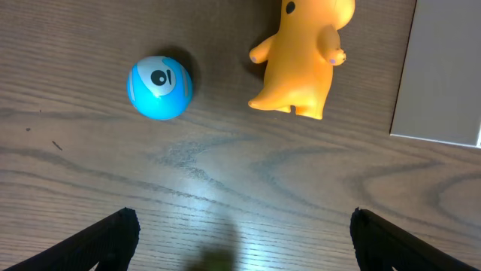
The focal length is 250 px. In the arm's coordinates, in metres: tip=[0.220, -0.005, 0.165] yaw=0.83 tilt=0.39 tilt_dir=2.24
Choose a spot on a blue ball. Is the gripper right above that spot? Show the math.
Blue ball: at (159, 82)
Spot straight below the gripper: (231, 154)
Offset right in the image ≈ -0.061 m
Offset up in the image ≈ 0.070 m
Image right, in the arm's axes = (cos(yaw), sin(yaw)) = (cos(0.83), sin(0.83)) = (0.675, 0.738)
Image up, in the arm's axes = (-sin(yaw), cos(yaw)) = (-0.738, 0.675)
Move = offset right × image right + offset up × image up = -0.061 × (0.675, 0.738) + 0.070 × (-0.738, 0.675) = (-0.093, 0.002) m
New position = tip + move = (0.220, -0.005) + (-0.093, 0.002) = (0.127, -0.003) m
Distance to move = √((-0.093)² + 0.002²) = 0.093 m
Lined up (within 0.02 m)? 0.093 ≥ 0.02, so no
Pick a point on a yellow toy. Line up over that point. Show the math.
Yellow toy: at (303, 52)
Spot straight below the gripper: (231, 154)
Offset right in the image ≈ 0.060 m
Offset up in the image ≈ 0.096 m
Image right, in the arm's axes = (cos(yaw), sin(yaw)) = (cos(0.83), sin(0.83)) = (0.675, 0.738)
Image up, in the arm's axes = (-sin(yaw), cos(yaw)) = (-0.738, 0.675)
Move = offset right × image right + offset up × image up = 0.060 × (0.675, 0.738) + 0.096 × (-0.738, 0.675) = (-0.030, 0.109) m
New position = tip + move = (0.220, -0.005) + (-0.030, 0.109) = (0.190, 0.104) m
Distance to move = √((-0.030)² + 0.109²) = 0.113 m
Lined up to begin with (within 0.02 m)? 0.113 ≥ 0.02, so no
